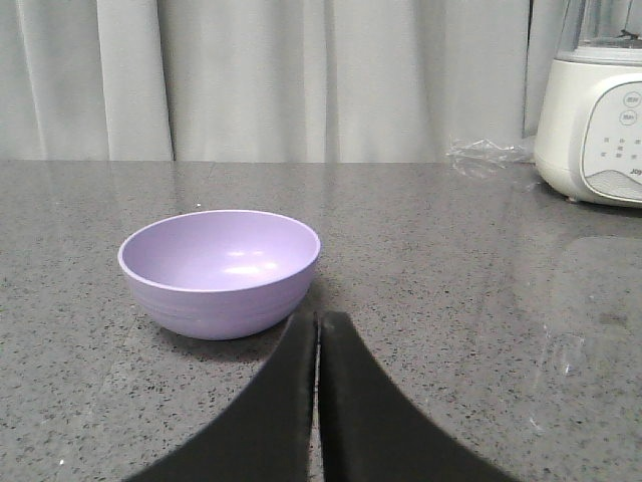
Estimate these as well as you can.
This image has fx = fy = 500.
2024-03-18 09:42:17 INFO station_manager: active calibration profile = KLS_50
is point <545, 112> behind the point near <597, 111> depth-wise
(Y/N)
Answer:
Y
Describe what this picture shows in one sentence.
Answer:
A light purple bowl sits on a speckled grey-brown countertop, with a white appliance at the right, some clear plastic near the back and a pale curtain behind.
How far does the camera sit from the bowl near <219, 270>?
Answer:
39.0 cm
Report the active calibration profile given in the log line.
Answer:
The active calibration profile is KLS_50.
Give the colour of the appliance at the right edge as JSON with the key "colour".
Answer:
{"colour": "white"}
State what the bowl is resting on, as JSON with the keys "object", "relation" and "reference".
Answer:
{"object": "bowl", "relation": "on", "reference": "countertop"}
